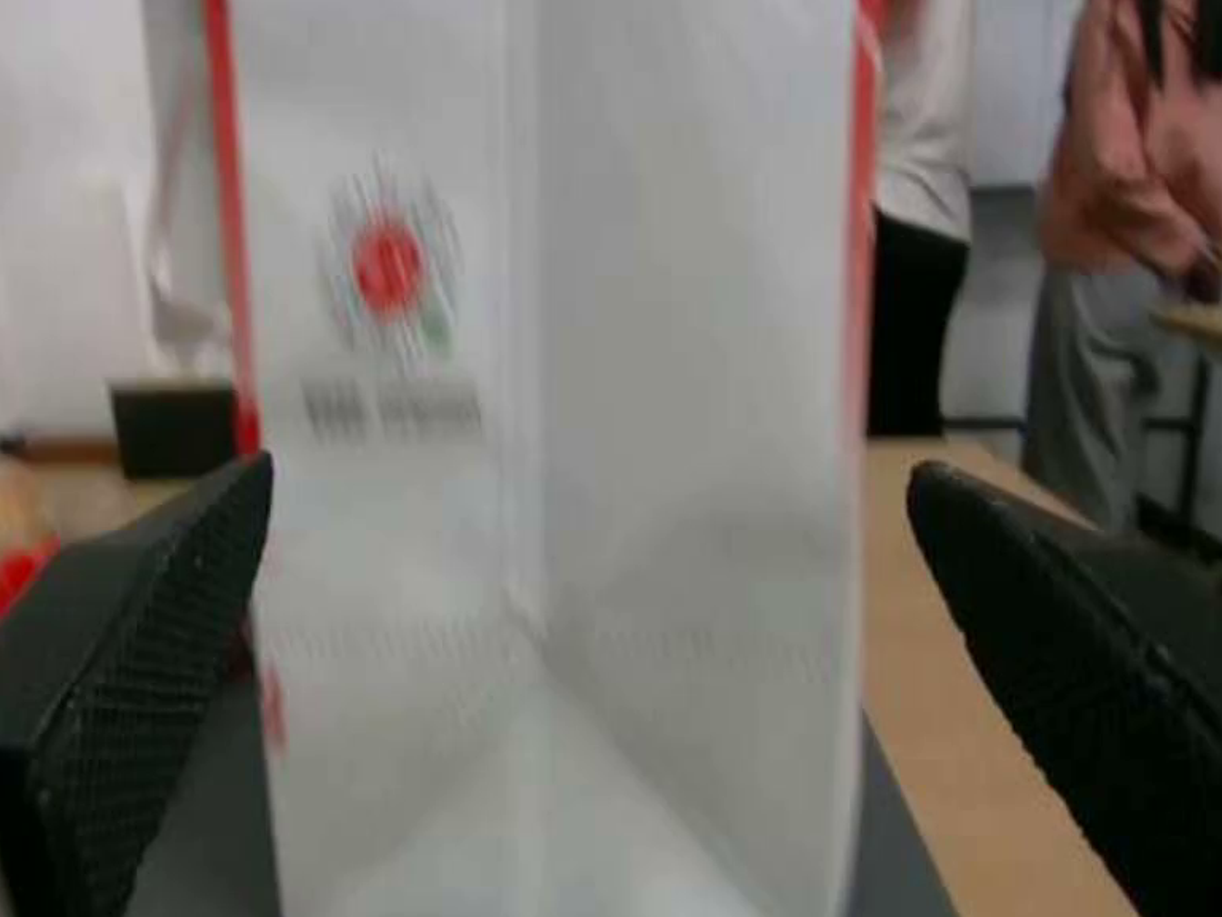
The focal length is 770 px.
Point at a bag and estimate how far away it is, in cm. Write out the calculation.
Pixel: (551, 427)
Edge pixels: (266, 419), (851, 417)
Span in the image = sqrt((851 - 266)^2 + (419 - 417)^2) = 585 px
Physical span: about 17.3 cm
Distance = focal length * physical span / span in the image = 770 * 17.3 / 585 = 22.8 cm
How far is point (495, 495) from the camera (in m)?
0.24
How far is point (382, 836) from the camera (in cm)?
26.5
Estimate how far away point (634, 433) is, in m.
0.23
